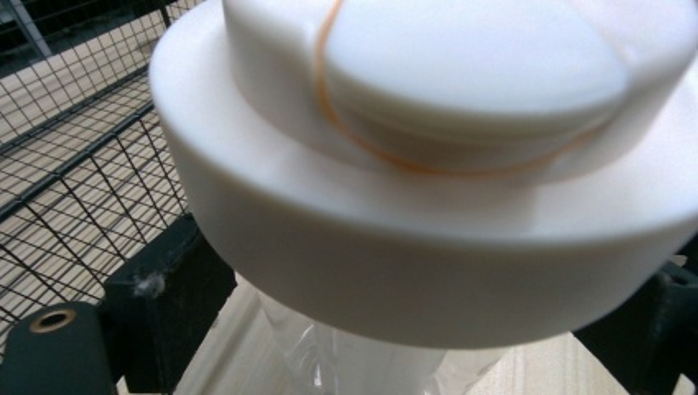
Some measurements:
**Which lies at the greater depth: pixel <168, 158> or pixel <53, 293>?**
pixel <168, 158>

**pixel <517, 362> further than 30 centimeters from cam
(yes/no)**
no

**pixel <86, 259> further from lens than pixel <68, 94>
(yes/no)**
no

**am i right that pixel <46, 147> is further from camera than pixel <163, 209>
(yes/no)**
yes

